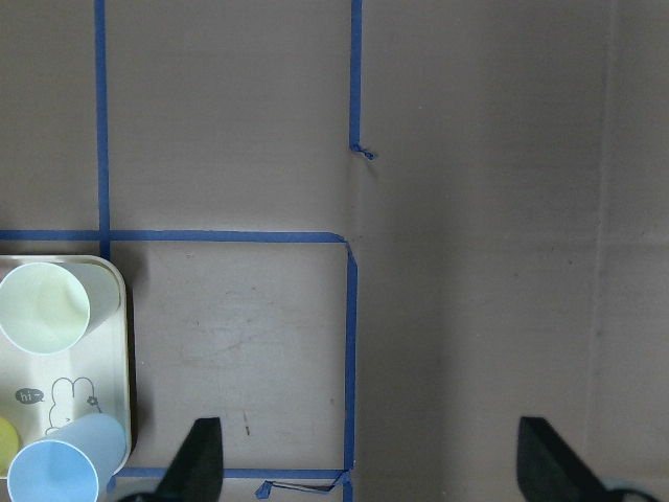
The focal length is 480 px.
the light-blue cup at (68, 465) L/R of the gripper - left
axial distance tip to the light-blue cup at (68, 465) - 28.0 centimetres
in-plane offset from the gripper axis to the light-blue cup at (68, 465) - 27.1 centimetres left and 17.9 centimetres down
